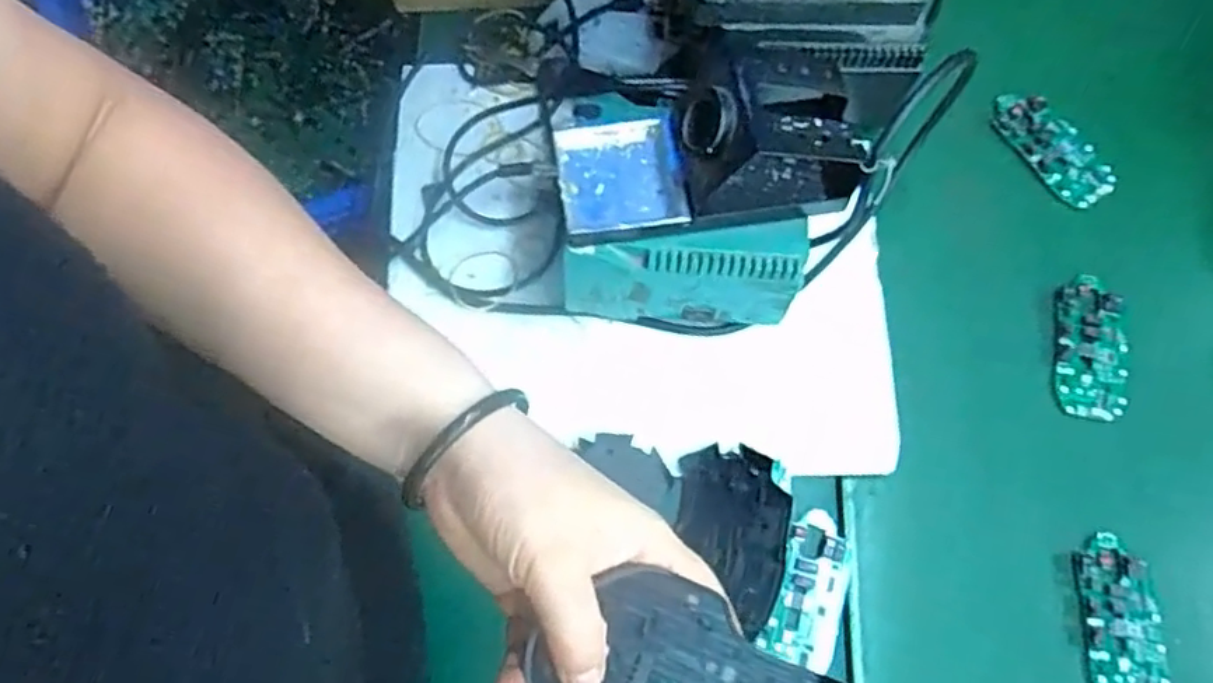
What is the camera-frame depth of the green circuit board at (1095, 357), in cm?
53.7
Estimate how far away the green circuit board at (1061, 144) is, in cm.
58.3
